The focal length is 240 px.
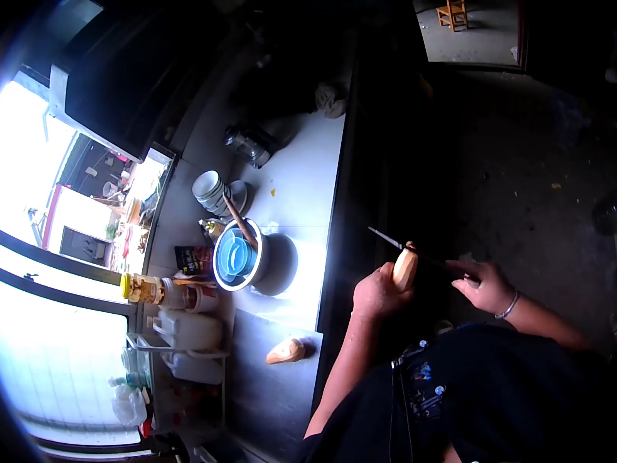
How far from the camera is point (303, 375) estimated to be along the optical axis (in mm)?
639

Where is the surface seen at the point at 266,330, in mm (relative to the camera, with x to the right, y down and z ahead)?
(-151, 341, 765)

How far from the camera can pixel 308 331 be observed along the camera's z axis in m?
0.68

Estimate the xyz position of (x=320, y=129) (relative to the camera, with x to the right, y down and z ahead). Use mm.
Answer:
(43, -418, 910)

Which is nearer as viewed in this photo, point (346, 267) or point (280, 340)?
point (280, 340)

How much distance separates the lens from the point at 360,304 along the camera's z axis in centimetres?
40.0

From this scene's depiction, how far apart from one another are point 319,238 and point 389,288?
41.7 cm

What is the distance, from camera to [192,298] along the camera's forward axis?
2.775 ft

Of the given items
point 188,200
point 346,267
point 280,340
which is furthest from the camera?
point 188,200

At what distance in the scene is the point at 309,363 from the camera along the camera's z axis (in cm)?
64.4

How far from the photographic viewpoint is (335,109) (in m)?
0.89

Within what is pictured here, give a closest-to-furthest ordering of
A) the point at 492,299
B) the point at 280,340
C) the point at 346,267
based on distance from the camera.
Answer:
1. the point at 492,299
2. the point at 280,340
3. the point at 346,267

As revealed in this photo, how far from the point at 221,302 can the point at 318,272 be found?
45.8 centimetres

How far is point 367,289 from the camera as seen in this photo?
0.40 m

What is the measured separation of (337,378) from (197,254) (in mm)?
827

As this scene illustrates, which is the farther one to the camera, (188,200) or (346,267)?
(188,200)

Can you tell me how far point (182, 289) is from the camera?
80.4 cm

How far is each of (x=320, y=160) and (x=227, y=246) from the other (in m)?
0.46

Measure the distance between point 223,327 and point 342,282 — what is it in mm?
517

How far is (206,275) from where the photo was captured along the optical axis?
0.92 m

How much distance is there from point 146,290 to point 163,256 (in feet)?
0.60

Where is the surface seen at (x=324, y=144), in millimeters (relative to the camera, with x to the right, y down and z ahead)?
(57, -338, 874)

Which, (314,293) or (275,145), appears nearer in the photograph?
(314,293)
